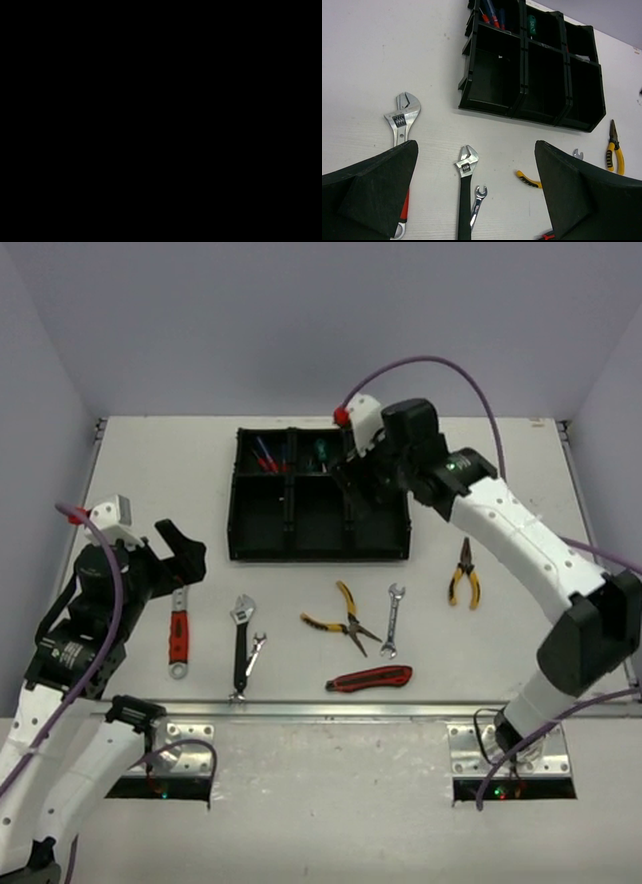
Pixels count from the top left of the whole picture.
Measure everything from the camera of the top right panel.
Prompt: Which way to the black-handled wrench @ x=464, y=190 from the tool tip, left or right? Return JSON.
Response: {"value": "left"}

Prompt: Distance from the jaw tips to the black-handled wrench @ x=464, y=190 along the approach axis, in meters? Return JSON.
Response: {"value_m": 0.053}

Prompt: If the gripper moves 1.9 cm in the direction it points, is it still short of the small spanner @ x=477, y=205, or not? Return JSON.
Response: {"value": true}

